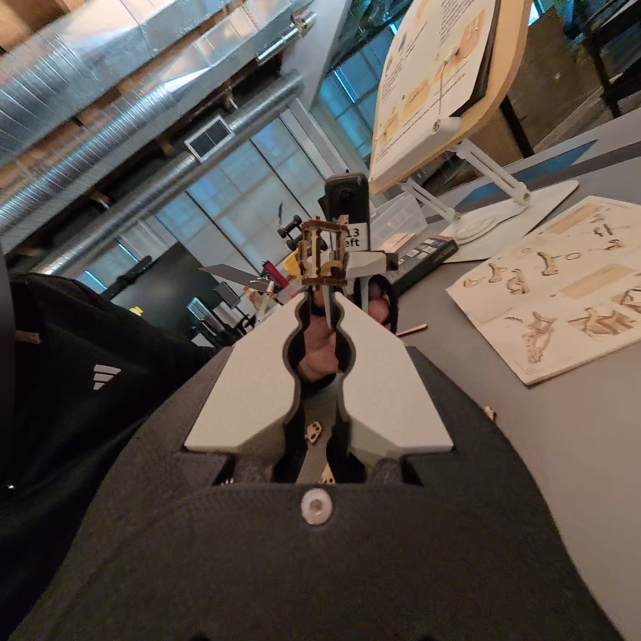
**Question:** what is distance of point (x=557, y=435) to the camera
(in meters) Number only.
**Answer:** 0.16

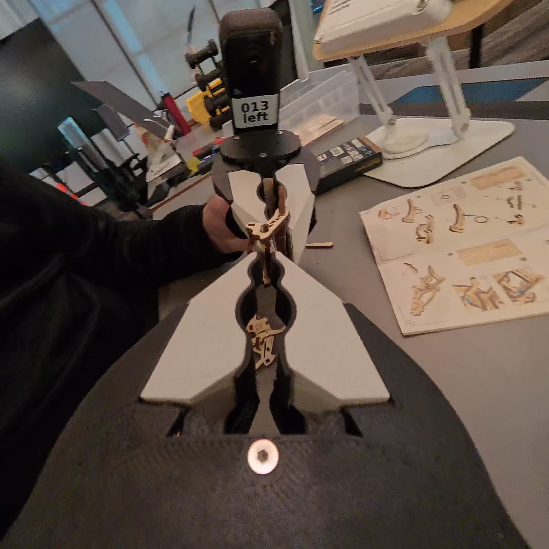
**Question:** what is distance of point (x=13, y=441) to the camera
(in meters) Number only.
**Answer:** 0.21

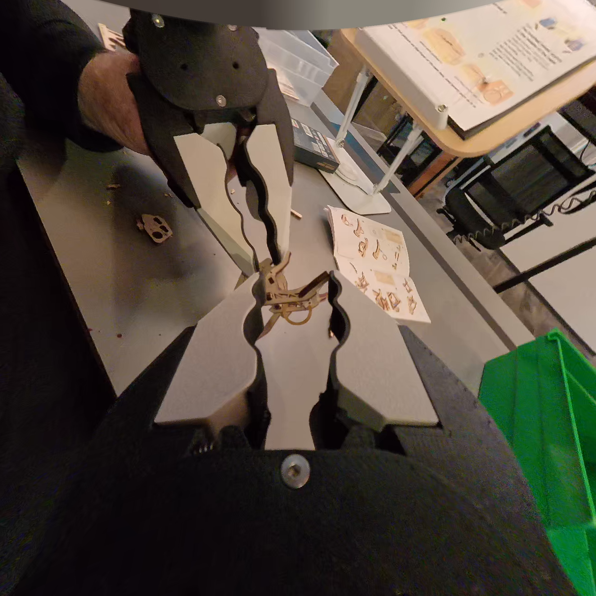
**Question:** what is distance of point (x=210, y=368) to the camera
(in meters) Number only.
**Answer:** 0.08

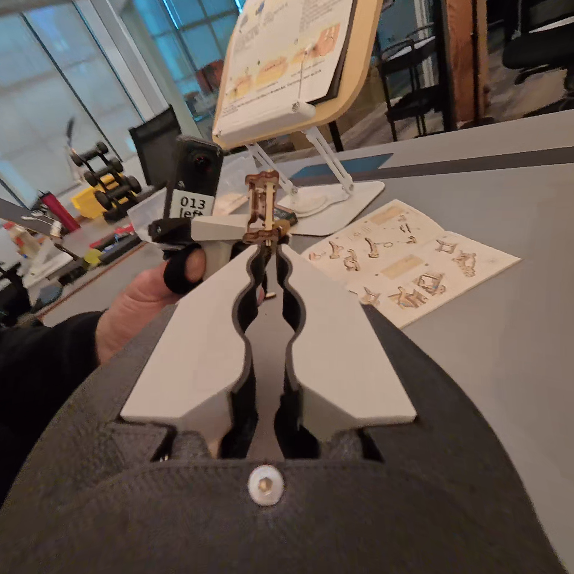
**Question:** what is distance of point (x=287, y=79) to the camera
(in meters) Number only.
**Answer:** 0.41

